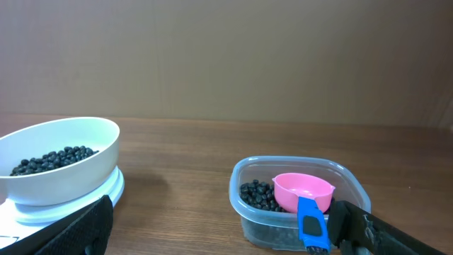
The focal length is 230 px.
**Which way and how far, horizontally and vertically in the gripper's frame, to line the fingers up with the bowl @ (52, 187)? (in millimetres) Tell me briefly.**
Move 201 millimetres left and 103 millimetres down.

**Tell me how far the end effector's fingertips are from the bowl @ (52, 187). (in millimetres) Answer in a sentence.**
From the end effector fingertips to the bowl @ (52, 187) it is 265 millimetres.

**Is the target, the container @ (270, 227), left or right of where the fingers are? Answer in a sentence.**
To line up with the container @ (270, 227), the gripper must shift right.

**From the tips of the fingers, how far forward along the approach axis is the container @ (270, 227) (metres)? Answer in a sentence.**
Measured along the approach axis, the fingertips are short of the container @ (270, 227) by 0.113 metres.

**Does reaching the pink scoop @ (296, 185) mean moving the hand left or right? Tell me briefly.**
The pink scoop @ (296, 185) lies to the gripper's right.

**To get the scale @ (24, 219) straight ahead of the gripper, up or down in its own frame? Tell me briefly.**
The gripper should go down.

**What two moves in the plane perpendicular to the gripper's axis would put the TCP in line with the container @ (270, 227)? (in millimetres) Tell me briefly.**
Move the gripper 50 millimetres right and 134 millimetres down.

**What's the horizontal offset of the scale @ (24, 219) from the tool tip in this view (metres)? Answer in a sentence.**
The off-center distance of the scale @ (24, 219) from the gripper centerline is 0.247 metres left.

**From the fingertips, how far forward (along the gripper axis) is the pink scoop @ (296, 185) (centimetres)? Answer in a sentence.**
Looking down the gripper's axis, the fingertips are behind the pink scoop @ (296, 185) by 18.6 centimetres.

